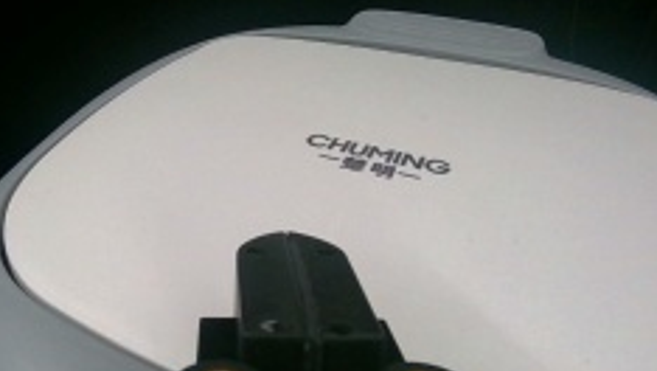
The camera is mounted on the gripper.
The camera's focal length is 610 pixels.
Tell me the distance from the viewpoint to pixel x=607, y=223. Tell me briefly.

It's about 14.8cm away.

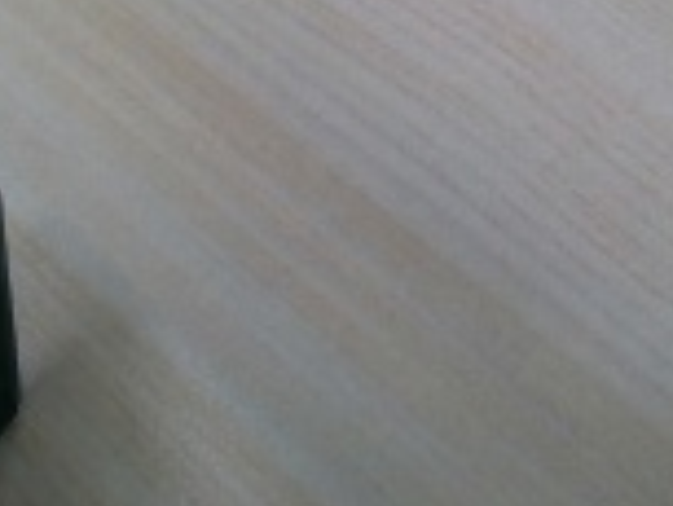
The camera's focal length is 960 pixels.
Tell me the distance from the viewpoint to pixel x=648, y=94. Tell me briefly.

It's about 10.9cm away.

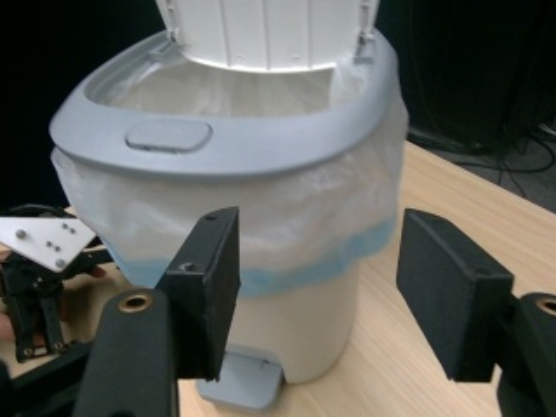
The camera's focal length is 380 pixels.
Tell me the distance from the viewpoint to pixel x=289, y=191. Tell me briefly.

It's about 16.7cm away.

